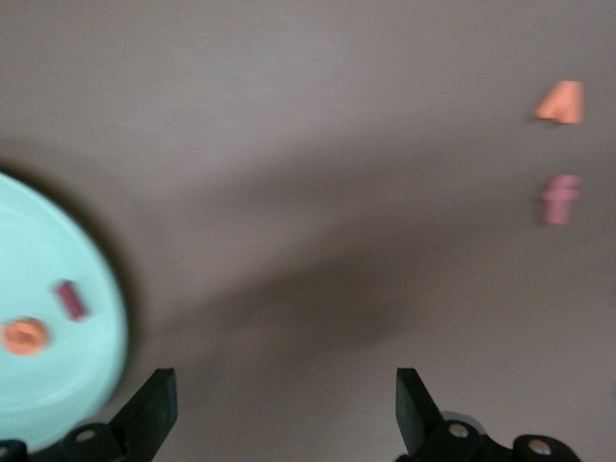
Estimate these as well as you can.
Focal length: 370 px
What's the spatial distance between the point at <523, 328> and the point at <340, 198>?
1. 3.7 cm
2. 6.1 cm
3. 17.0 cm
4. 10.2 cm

3.

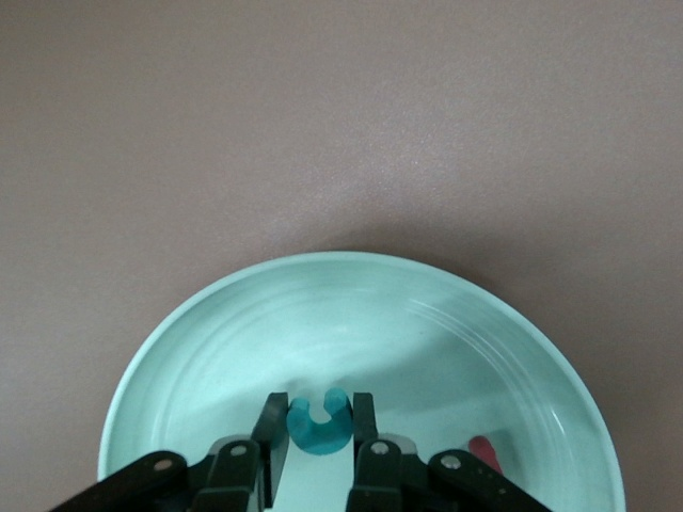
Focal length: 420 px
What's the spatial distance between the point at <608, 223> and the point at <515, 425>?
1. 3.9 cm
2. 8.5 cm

2.

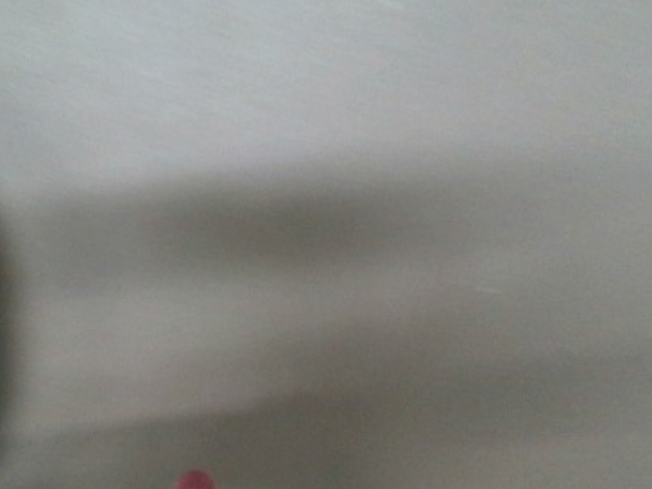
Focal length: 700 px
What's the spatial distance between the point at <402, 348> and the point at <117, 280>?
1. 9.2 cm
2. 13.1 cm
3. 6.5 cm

1.

